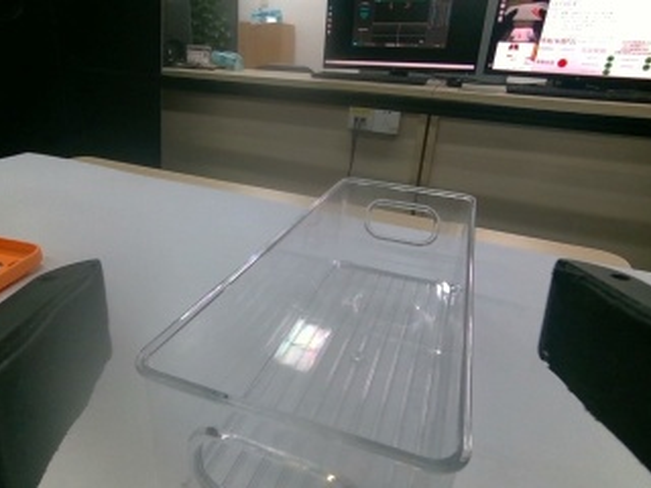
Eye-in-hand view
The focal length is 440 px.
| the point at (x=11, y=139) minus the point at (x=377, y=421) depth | 3.3 ft |
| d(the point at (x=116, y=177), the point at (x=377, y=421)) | 1.5 ft |
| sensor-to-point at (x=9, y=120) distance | 4.0 ft |
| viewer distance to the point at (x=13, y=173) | 1.8 ft |
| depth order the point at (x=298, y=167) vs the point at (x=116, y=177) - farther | the point at (x=298, y=167) |
